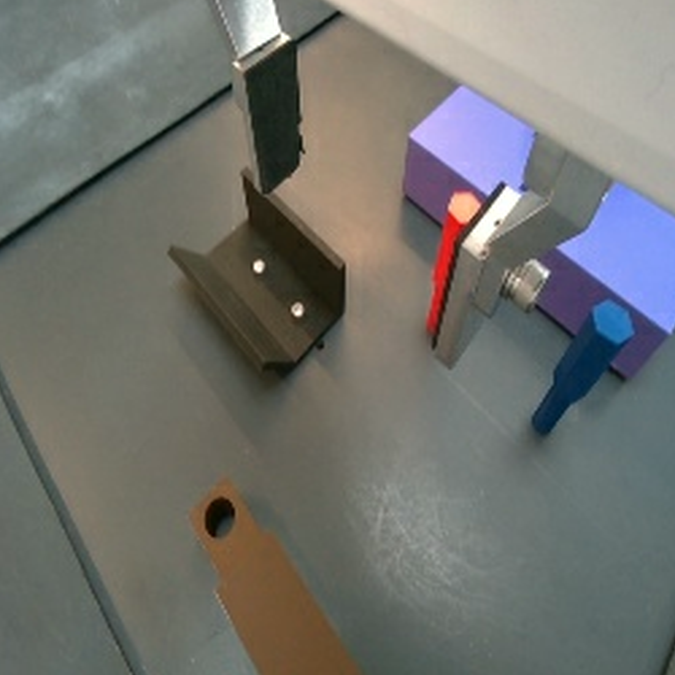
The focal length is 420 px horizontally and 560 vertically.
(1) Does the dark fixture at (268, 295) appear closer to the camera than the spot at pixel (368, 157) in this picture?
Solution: yes
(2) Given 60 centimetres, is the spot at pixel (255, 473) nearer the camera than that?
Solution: yes
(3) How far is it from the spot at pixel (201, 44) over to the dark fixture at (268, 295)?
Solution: My estimate is 264 millimetres.
